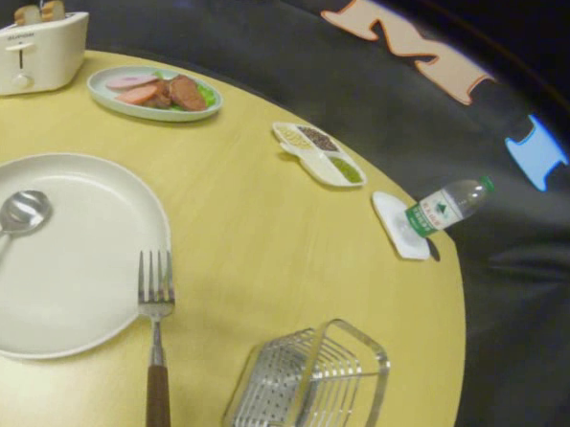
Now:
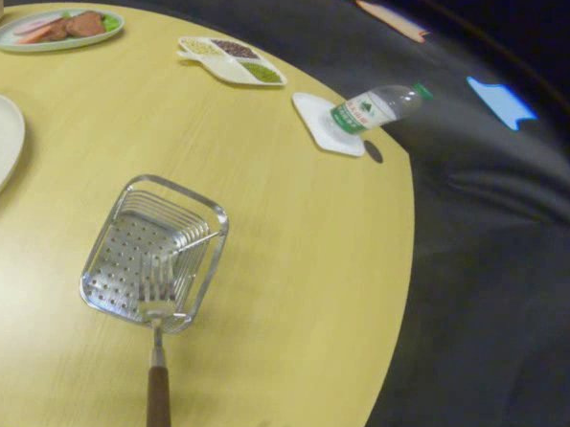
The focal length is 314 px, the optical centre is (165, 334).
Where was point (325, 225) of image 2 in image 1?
[404, 332]
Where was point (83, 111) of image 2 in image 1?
[208, 207]
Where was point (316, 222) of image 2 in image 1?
[399, 330]
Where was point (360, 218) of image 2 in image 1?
[427, 320]
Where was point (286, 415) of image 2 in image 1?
out of view
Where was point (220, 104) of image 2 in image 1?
[320, 210]
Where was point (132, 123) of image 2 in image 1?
[254, 229]
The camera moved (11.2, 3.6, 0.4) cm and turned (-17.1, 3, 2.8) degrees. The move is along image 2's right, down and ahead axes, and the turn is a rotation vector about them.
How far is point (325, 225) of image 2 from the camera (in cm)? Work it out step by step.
In image 1: (404, 332)
Lens distortion: too large to triangulate
Estimated depth ~ 34.7 cm
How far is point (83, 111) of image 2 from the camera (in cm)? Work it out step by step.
In image 1: (208, 207)
Lens distortion: too large to triangulate
Estimated depth ~ 25.3 cm
